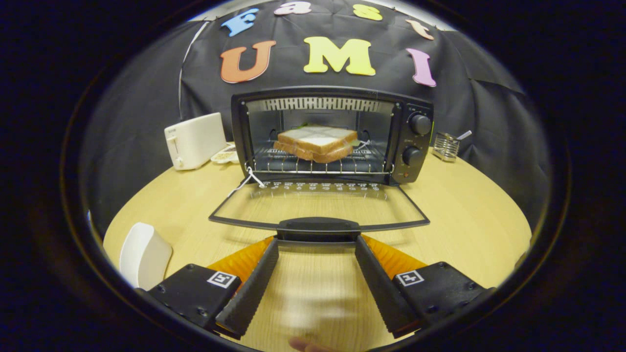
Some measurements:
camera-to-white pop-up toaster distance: 13.1 inches
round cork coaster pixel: No round cork coaster in view
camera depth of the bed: Can't see any bed
